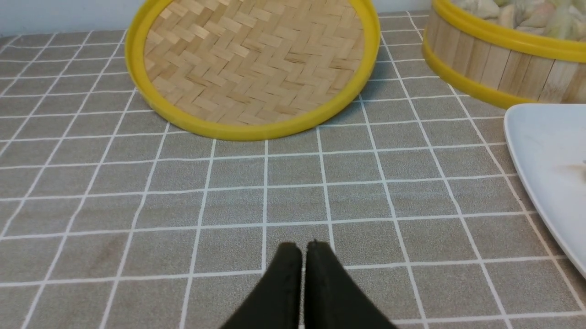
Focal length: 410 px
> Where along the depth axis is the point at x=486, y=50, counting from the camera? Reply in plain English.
Maybe 15.0 inches.
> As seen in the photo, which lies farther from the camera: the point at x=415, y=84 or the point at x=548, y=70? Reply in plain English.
Probably the point at x=415, y=84.
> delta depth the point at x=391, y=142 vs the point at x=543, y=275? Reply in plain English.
About 4.0 inches.
